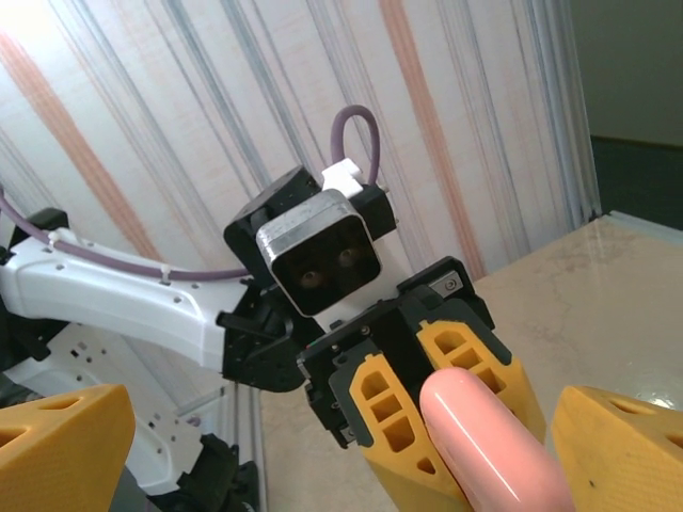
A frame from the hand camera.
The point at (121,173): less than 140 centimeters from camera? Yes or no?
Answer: yes
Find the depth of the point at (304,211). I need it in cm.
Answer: The point at (304,211) sits about 17.3 centimeters away.
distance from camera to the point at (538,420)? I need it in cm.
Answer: Maybe 15.5 centimeters.
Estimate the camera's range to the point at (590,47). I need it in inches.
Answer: Close to 106.2 inches.
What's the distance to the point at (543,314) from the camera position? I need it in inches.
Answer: Approximately 25.1 inches.
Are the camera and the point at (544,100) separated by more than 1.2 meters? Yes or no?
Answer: no
